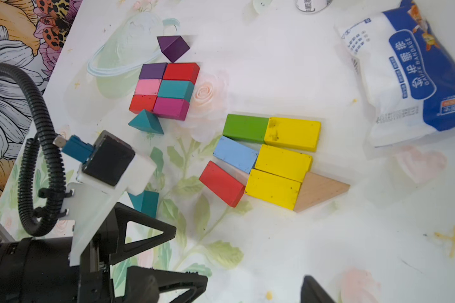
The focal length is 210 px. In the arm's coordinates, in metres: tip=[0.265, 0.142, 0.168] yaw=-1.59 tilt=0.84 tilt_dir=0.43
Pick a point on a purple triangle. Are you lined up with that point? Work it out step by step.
Purple triangle: at (173, 46)
Spot straight below the gripper: (292, 250)
Offset right in the image ~ -0.170 m
Offset up in the image ~ 0.299 m
Image right, in the arm's axes = (cos(yaw), sin(yaw)) = (cos(-1.59), sin(-1.59)) = (-0.019, -1.000)
Image up, in the arm's axes = (-sin(yaw), cos(yaw)) = (1.000, -0.019)
Move = offset right * image right + offset up * image up = -0.170 * (-0.019, -1.000) + 0.299 * (1.000, -0.019) = (0.302, 0.164) m
New position = tip + move = (0.265, 0.142) + (0.302, 0.164) = (0.567, 0.306) m
Distance to move = sqrt(0.302**2 + 0.164**2) = 0.344 m
Lined up (within 0.02 m)? 0.344 >= 0.02, so no
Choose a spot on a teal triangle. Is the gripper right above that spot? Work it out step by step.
Teal triangle: at (144, 122)
Spot straight below the gripper: (292, 250)
Offset right in the image ~ -0.213 m
Offset up in the image ~ 0.173 m
Image right, in the arm's axes = (cos(yaw), sin(yaw)) = (cos(-1.59), sin(-1.59)) = (-0.019, -1.000)
Image up, in the arm's axes = (-sin(yaw), cos(yaw)) = (1.000, -0.019)
Move = offset right * image right + offset up * image up = -0.213 * (-0.019, -1.000) + 0.173 * (1.000, -0.019) = (0.177, 0.210) m
New position = tip + move = (0.265, 0.142) + (0.177, 0.210) = (0.442, 0.352) m
Distance to move = sqrt(0.177**2 + 0.210**2) = 0.275 m
Lined up (within 0.02 m)? 0.275 >= 0.02, so no
